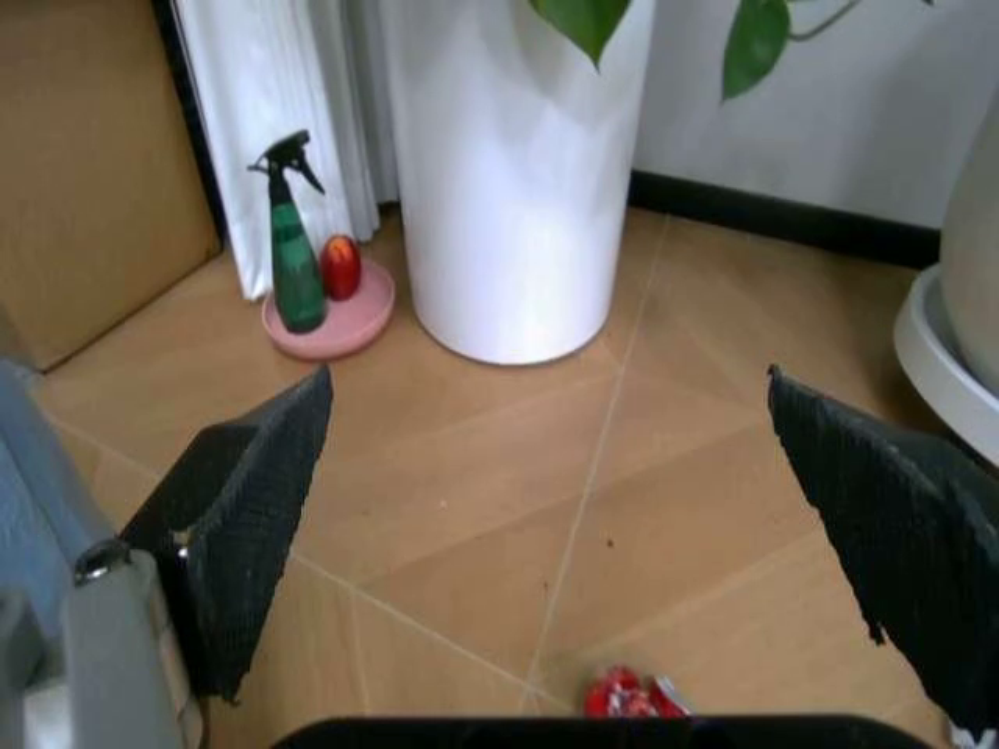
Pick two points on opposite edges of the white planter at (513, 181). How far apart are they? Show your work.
Real size ≈ 32.0 cm
Edge pixels: (400, 181), (626, 181)
Size in the image = 626 - 400 = 226 px
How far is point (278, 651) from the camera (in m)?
0.50
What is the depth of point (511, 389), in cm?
73.2
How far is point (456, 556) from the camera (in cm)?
56.3
